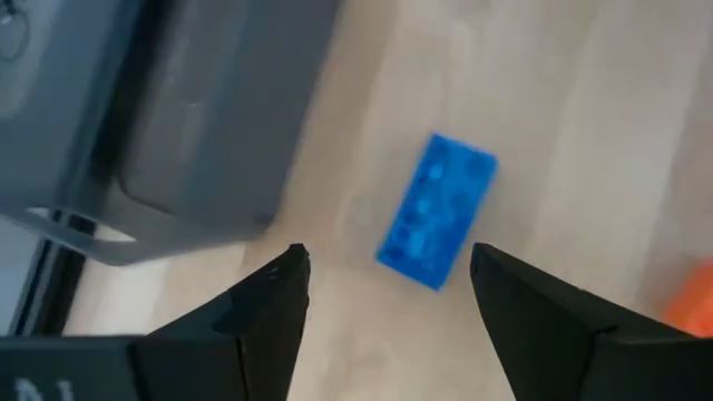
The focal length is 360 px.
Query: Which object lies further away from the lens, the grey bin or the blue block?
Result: the grey bin
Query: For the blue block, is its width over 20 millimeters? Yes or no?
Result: yes
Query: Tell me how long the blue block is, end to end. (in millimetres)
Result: about 62 millimeters
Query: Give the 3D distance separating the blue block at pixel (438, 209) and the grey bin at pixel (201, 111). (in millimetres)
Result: about 157 millimeters
